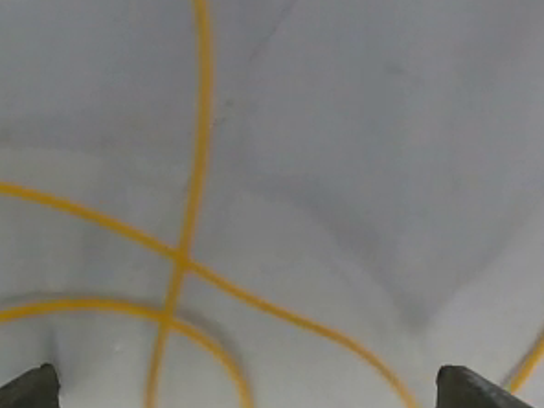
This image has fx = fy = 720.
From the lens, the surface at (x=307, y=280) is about 15.4 cm away.
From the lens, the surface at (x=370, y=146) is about 14.7 cm away.
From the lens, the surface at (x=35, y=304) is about 14.3 cm away.
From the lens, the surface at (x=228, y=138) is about 14.1 cm away.
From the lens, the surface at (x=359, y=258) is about 15.5 cm away.
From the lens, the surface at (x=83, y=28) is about 12.9 cm away.
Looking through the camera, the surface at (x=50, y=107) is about 13.2 cm away.
